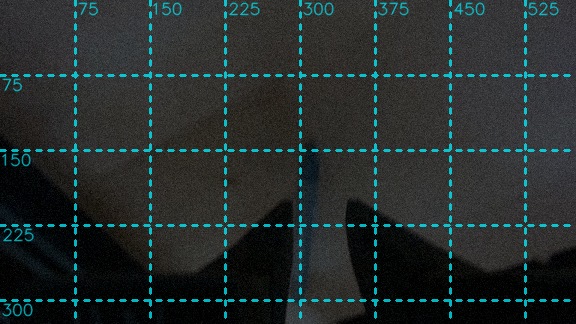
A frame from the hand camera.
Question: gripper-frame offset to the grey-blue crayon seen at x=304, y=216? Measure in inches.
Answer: 0.2 inches to the left, then 0.4 inches down, then 0.8 inches forward

